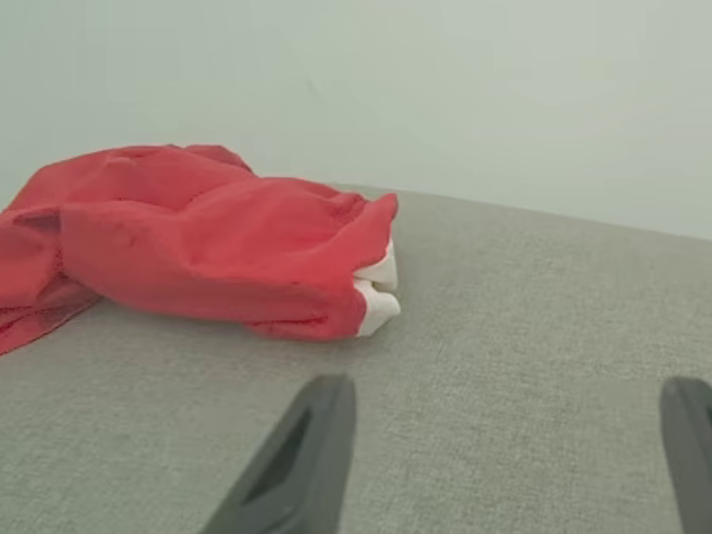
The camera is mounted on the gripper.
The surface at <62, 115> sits 33.3 in from the camera.
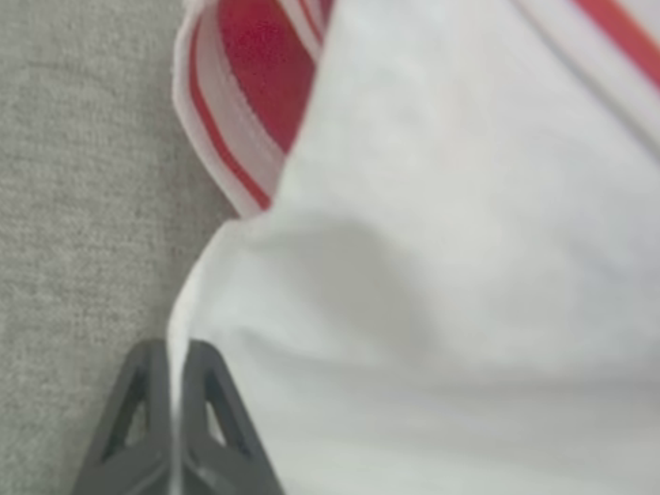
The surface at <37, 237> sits 4.2 in from the camera.
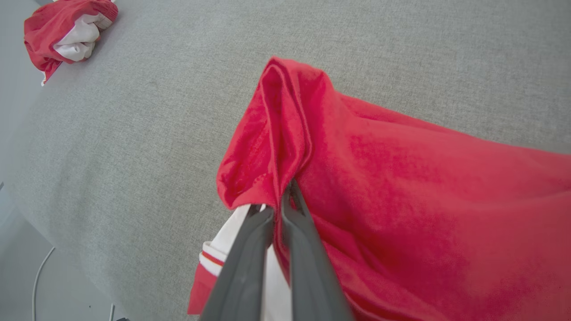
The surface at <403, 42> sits 7.2 in from the camera.
